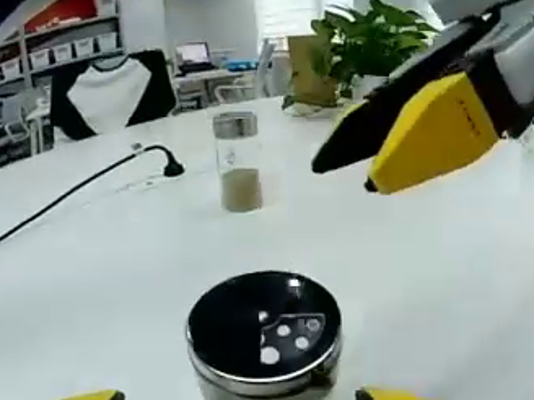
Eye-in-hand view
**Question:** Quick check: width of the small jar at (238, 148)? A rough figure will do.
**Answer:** 54 mm

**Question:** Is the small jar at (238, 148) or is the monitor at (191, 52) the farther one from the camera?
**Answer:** the monitor

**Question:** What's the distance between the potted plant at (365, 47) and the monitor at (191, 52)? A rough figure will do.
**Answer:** 2771 mm

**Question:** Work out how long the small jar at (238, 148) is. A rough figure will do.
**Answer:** 131 mm

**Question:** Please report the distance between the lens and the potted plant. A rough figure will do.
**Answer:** 786 mm

